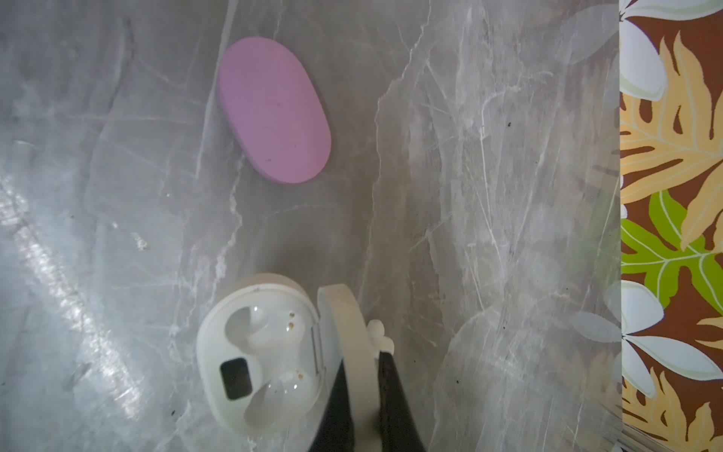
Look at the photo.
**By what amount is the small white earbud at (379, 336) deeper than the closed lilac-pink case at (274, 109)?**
2.3 inches

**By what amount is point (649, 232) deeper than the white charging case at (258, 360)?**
12.1 inches

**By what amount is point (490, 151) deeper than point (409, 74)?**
2.0 inches

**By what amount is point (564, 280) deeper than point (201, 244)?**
7.7 inches

